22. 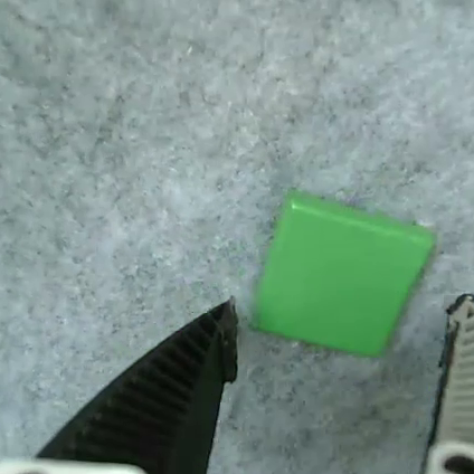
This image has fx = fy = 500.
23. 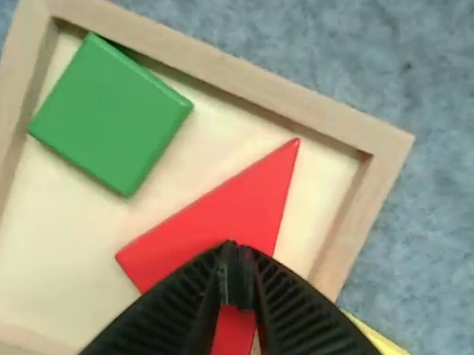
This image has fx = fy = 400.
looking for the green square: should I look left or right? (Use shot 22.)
right
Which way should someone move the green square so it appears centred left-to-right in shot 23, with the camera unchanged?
right
